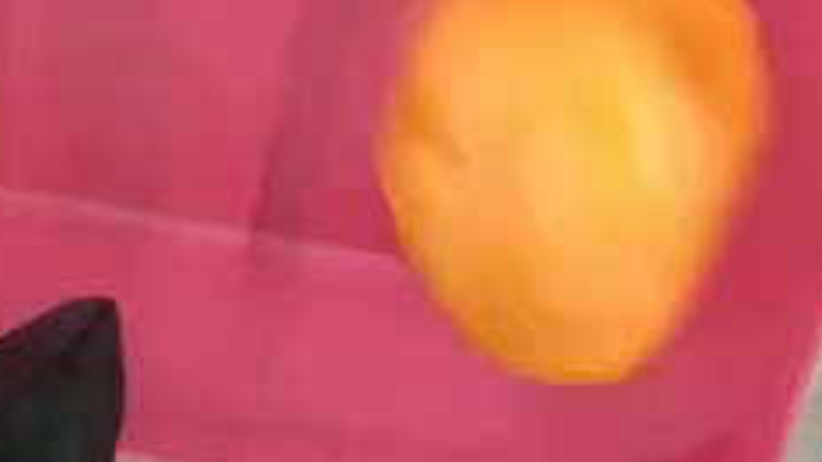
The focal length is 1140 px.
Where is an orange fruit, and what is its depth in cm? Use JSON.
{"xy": [578, 106], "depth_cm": 16.6}
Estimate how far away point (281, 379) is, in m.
0.22
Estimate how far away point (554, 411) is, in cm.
21.8
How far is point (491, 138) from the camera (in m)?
0.17
